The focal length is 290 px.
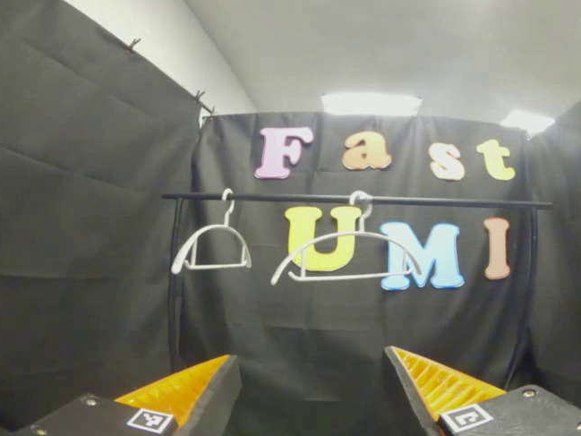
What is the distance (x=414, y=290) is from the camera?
103.0cm

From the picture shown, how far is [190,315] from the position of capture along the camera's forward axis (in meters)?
1.191

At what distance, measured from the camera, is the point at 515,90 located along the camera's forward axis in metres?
1.906

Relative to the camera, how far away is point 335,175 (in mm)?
1328

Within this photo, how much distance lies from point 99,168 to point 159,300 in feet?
2.310

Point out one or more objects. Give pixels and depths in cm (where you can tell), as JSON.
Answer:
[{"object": "smaller hanger", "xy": [211, 244]}, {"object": "wider hanger", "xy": [346, 254]}, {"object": "dark clothes rail", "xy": [356, 200], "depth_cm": 59.8}]

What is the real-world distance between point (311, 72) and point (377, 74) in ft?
2.197

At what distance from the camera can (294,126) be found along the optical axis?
147.0 cm

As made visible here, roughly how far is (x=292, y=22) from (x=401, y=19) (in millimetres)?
907

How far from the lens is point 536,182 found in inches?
37.88

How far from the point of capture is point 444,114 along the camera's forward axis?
2.768 metres

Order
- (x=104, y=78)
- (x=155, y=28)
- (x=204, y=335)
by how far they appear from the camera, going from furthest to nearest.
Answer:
(x=155, y=28) > (x=204, y=335) > (x=104, y=78)

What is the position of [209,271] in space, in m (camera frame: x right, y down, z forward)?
(-0.373, 0.279, 1.253)

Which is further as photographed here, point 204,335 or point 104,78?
point 204,335

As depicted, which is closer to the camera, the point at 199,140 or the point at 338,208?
the point at 338,208

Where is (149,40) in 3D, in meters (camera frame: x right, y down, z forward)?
(-0.933, -1.283, 1.340)

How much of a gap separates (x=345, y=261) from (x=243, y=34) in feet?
7.783

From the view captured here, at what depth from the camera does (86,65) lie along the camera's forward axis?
767mm
